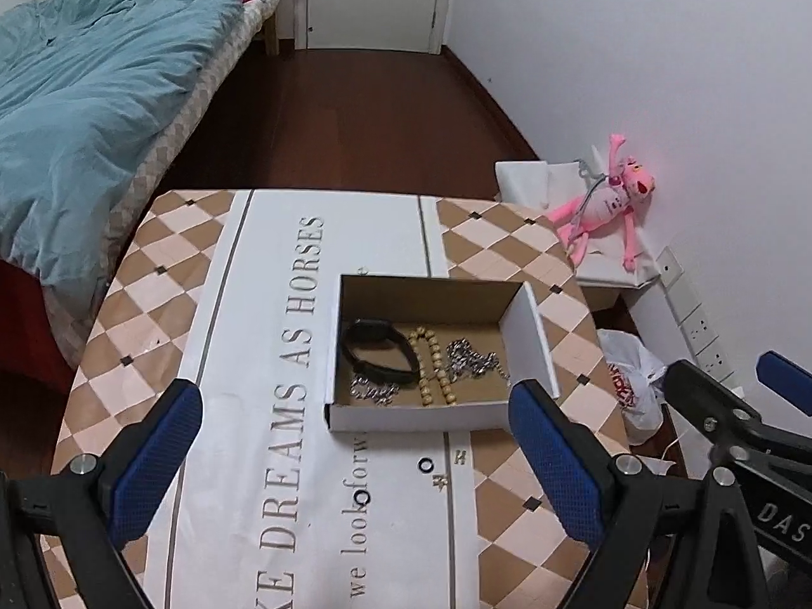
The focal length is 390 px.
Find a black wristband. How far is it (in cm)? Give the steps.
Pixel: (358, 333)
Opposite edges: (378, 383), (383, 321)
Size in pixels = √((383 - 378)² + (383 - 321)²) = 62 px
Real size ≈ 5.7 cm
Distance from the camera = focal length · real size / size in pixels = 390 · 5.7 / 62 = 35.9 cm
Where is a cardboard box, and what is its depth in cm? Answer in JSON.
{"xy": [496, 316], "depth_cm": 38.1}
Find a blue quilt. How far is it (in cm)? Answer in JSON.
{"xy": [70, 170], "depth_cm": 36.9}
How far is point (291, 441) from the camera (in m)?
0.306
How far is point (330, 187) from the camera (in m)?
1.259
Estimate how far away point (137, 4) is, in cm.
116.6
